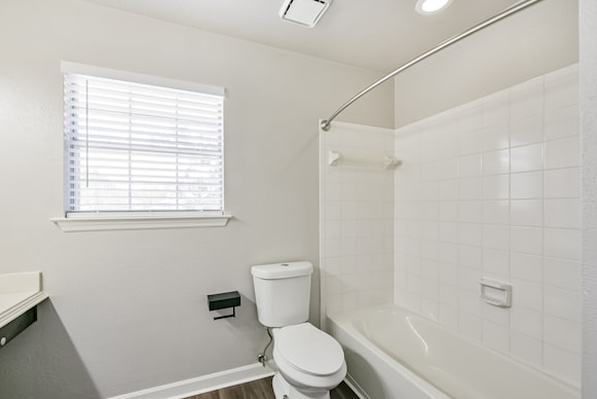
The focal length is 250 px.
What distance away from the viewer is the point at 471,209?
165cm

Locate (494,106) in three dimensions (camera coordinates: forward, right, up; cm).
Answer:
(156, 116, 55)

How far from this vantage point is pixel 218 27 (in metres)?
1.61

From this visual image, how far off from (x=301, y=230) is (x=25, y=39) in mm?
1898

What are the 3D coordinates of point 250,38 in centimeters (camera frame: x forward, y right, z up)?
(173, -33, 109)

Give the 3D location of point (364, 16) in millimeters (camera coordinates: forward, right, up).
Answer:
(1572, 391, 1099)

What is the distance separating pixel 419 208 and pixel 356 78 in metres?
1.16

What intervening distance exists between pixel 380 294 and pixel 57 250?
2216 millimetres

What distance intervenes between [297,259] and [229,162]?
84 cm

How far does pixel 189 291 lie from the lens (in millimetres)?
1576

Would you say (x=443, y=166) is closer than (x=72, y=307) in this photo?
No

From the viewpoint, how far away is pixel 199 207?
1648 millimetres

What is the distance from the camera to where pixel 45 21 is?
1.31 meters

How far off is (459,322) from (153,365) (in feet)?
6.44

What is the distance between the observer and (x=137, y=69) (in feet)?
4.87

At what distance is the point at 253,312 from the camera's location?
1.74 meters

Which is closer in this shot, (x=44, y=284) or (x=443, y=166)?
(x=44, y=284)

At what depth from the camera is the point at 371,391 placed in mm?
1507

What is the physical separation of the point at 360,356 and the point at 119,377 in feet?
4.74

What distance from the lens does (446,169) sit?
5.94 ft
